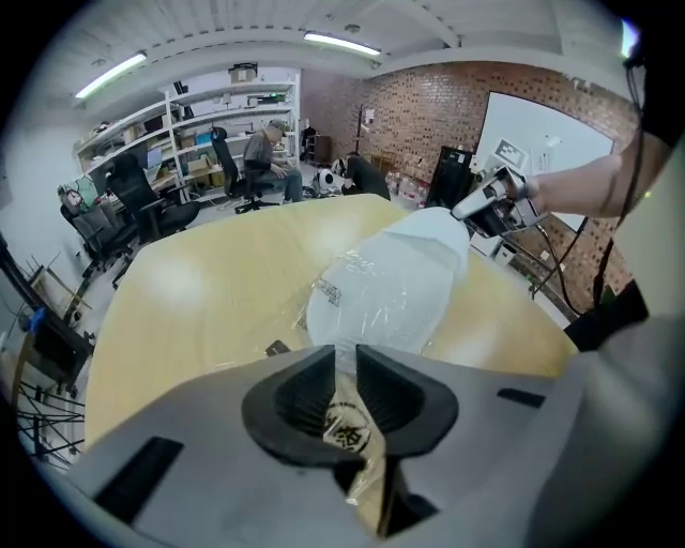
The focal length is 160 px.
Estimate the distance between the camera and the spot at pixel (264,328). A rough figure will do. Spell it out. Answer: Thirteen centimetres.
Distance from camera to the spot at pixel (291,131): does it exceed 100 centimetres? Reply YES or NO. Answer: YES.
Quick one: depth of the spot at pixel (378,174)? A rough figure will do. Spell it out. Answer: One hundred sixty-two centimetres.
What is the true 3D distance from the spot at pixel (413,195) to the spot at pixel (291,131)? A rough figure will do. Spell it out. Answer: Two hundred thirty centimetres.
